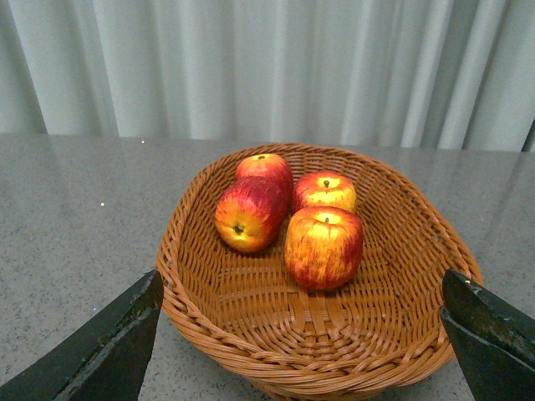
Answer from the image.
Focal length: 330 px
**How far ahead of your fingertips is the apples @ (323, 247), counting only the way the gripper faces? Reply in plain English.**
Something like 12.8cm.

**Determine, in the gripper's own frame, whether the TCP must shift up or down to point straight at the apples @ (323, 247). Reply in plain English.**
Go down.

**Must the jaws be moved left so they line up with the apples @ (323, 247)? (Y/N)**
N.

